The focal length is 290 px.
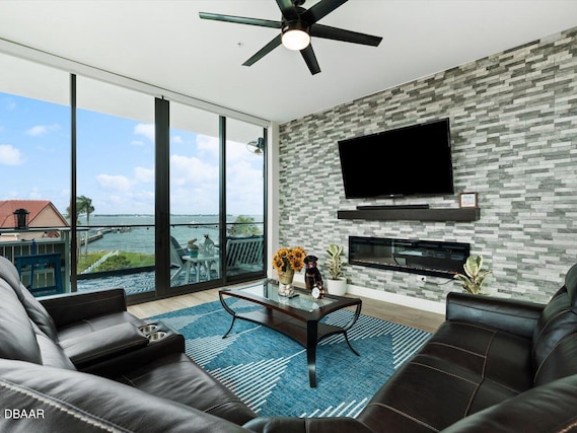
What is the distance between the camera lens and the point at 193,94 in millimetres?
4045

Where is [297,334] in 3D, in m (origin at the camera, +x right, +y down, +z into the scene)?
(0.08, 0.96, 2.33)

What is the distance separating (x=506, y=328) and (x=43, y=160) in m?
4.64

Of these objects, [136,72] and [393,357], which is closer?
[393,357]

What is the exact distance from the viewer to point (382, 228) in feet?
12.8

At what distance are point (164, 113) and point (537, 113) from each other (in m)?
4.29

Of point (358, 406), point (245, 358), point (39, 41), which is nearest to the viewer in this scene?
point (358, 406)

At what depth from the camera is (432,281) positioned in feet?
11.4

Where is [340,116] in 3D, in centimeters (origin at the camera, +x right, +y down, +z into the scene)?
(80, -154, 440)

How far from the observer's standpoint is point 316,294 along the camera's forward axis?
2.47 m

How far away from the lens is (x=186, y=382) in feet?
4.02

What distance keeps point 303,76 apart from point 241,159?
190 cm

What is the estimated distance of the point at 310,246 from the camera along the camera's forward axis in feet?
15.7

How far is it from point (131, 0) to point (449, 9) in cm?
256

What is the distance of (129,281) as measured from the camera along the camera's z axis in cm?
427

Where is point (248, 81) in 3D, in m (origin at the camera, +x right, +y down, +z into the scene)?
(-0.50, -1.71, 3.63)

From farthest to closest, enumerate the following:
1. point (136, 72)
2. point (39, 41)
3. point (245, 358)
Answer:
point (136, 72), point (39, 41), point (245, 358)

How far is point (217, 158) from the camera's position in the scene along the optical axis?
460 centimetres

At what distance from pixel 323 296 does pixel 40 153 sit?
3566mm

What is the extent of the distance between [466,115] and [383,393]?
320 centimetres

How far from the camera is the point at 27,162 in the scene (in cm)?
325

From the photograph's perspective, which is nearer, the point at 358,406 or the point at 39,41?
the point at 358,406
